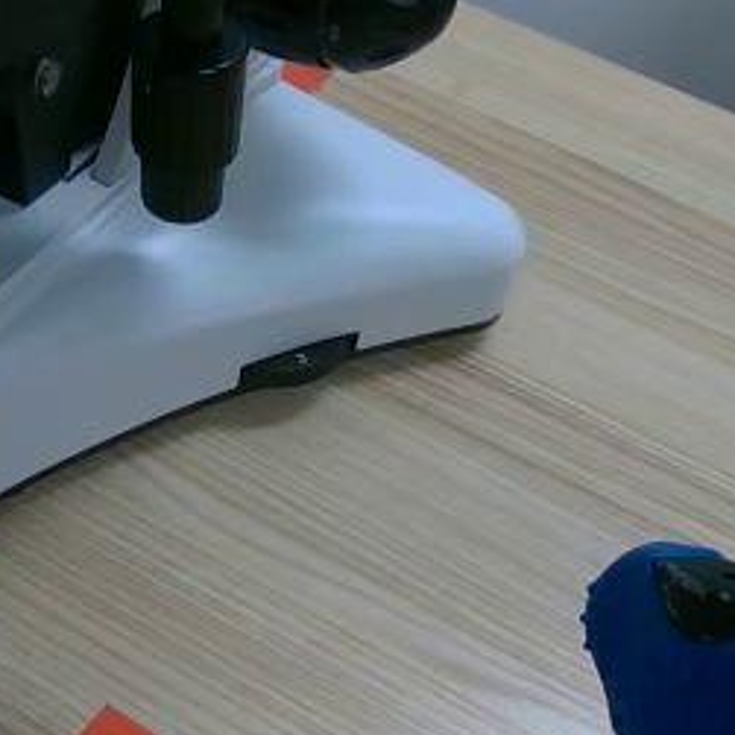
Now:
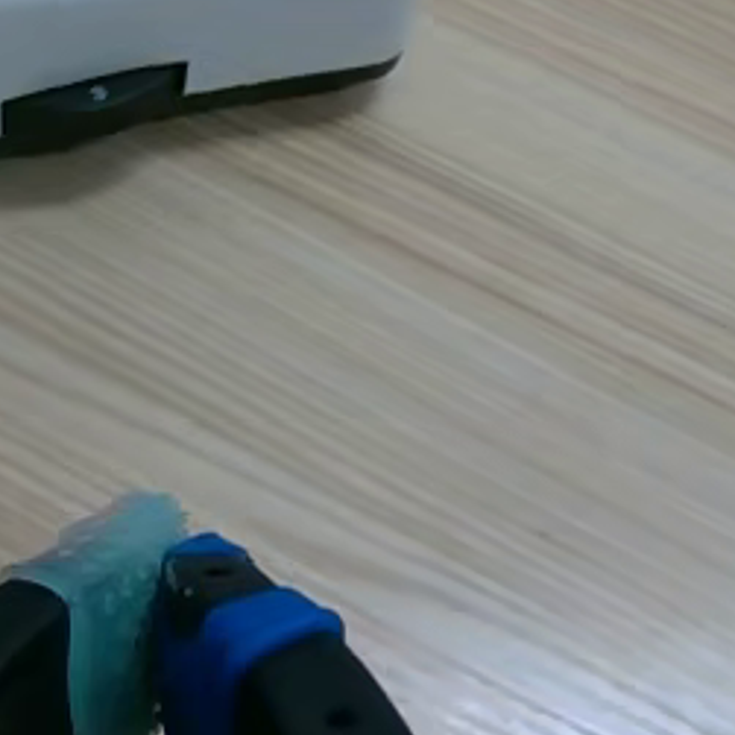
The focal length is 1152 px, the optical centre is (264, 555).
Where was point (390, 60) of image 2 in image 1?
[495, 317]
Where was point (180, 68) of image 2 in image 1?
[354, 336]
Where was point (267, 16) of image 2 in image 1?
[414, 299]
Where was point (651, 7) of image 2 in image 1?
[690, 253]
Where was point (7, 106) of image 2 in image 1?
[243, 369]
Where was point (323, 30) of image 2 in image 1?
[451, 303]
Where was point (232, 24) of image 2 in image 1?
[390, 307]
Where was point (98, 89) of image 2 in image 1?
[301, 355]
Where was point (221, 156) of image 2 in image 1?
[379, 387]
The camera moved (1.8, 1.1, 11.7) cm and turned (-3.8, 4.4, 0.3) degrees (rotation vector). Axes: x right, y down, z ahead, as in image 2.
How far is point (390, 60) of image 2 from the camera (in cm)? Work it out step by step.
Same point in image 1: (495, 317)
Lens distortion: small
Corrected for the turn = (495, 317) rotated by (3.8, -4.4, -0.3) degrees = (406, 239)
Shift in y = 239 - 60 = 179 px
Pixels from centre = 239 - 555 = -316 px
Depth = (focal length * move down - pixels from centre * move ahead) / shift = (1152 * 1.1 - (-316) * 11.7) / 179 = (1267.2 - (-3697.2)) / 179 = 4964.4 / 179 = 27.7 cm
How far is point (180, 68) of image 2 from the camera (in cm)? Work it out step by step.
Same point in image 1: (354, 336)
Lens distortion: small
Corrected for the turn = (354, 336) rotated by (3.8, -4.4, -0.3) degrees = (265, 256)
Shift in y = 256 - 68 = 188 px
Pixels from centre = 256 - 555 = -299 px
Depth = (focal length * move down - pixels from centre * move ahead) / shift = (1152 * 1.1 - (-299) * 11.7) / 188 = (1267.2 - (-3498.3)) / 188 = 4765.5 / 188 = 25.3 cm
